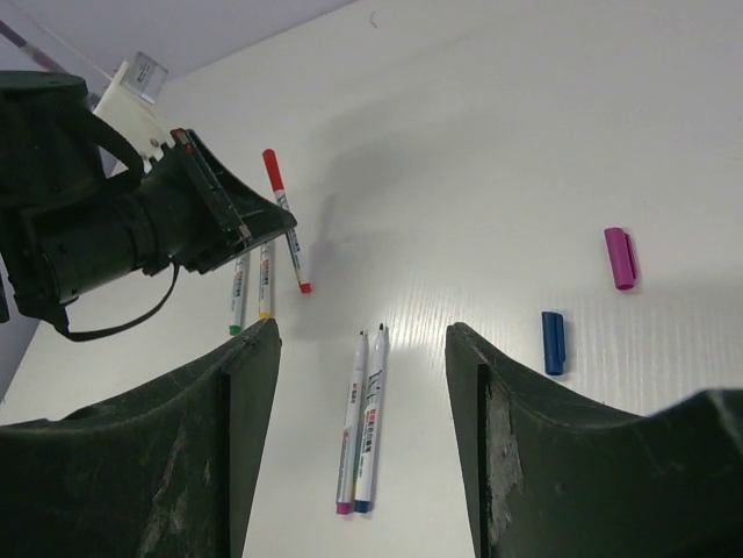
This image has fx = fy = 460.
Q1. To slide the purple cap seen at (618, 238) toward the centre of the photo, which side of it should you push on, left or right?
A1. right

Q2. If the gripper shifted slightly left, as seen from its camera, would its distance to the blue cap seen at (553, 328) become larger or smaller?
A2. larger

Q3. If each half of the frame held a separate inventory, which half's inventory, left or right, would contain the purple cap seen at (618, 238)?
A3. right

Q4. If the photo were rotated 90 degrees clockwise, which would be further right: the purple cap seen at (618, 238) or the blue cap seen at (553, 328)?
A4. the purple cap

